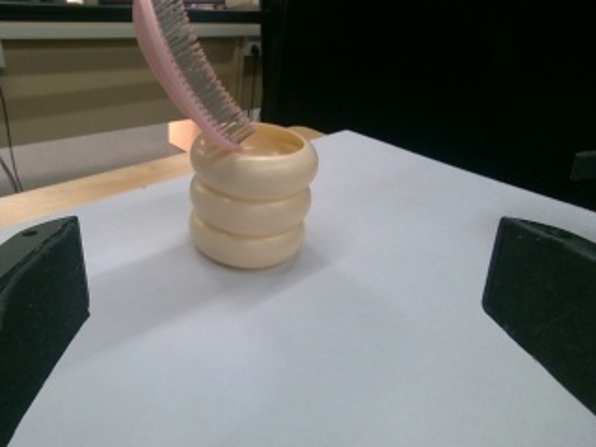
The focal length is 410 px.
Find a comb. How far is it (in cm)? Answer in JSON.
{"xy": [185, 64], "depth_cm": 24.6}
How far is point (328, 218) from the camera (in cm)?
42.8
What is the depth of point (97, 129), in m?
1.61
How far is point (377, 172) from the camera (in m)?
0.54
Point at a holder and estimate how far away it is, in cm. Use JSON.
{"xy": [252, 198], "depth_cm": 30.1}
